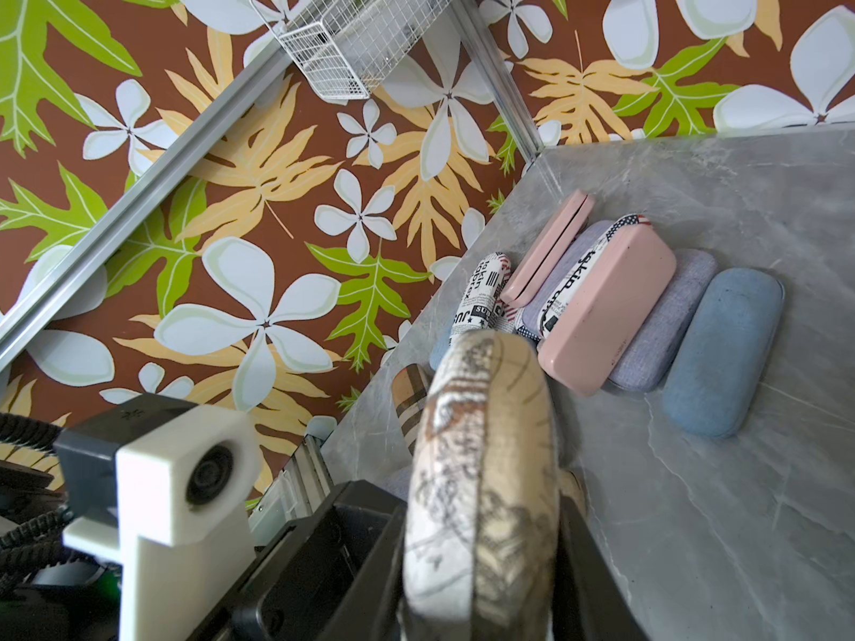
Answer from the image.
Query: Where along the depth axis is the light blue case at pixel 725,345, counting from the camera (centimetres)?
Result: 32.1 cm.
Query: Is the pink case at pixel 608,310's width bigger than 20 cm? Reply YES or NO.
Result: NO.
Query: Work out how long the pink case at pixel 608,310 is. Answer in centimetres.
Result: 16.3 cm.
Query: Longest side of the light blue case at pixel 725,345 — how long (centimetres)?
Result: 16.0 cm.
